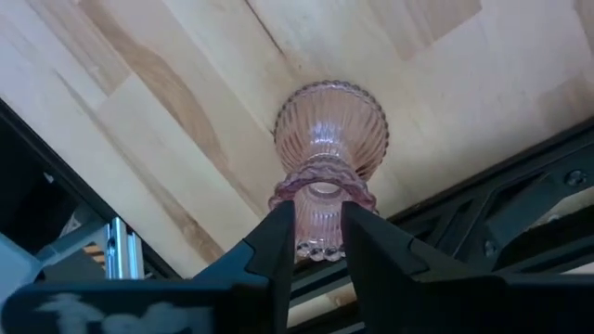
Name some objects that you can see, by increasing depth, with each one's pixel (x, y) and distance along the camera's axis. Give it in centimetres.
- black metal frame: [483, 222]; 15.3 cm
- silver metal bar: [123, 260]; 22.8 cm
- black metal frame: [64, 175]; 22.8 cm
- silver metal bar: [71, 242]; 23.9 cm

